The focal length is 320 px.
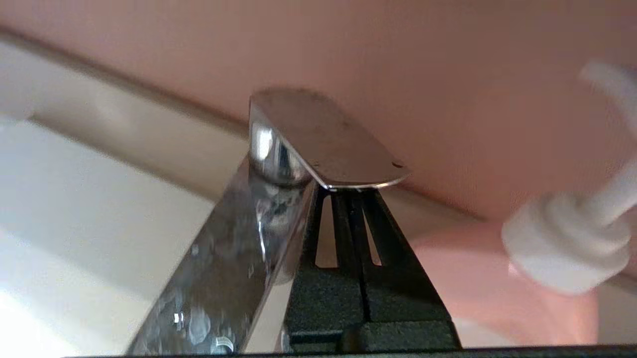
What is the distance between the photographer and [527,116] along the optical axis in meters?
0.18

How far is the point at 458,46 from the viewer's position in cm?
17.3

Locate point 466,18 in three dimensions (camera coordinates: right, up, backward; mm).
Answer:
(75, 83, -163)

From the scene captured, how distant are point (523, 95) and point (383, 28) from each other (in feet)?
0.28

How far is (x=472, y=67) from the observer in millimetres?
177

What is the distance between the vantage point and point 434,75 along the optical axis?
0.618 ft

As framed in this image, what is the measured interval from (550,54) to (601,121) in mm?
46

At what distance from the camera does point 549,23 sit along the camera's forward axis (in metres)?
0.15

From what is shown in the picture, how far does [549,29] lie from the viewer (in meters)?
0.15

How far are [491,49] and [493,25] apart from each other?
0.01m

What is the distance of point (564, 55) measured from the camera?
156 millimetres

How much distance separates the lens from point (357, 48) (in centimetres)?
19.7

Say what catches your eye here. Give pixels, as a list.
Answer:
- chrome faucet lever (323, 139)
- pink pump dispenser (568, 248)

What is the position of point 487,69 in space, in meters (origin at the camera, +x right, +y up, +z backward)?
(0.091, 0.061, -0.174)

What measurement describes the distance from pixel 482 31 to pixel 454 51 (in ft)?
0.05
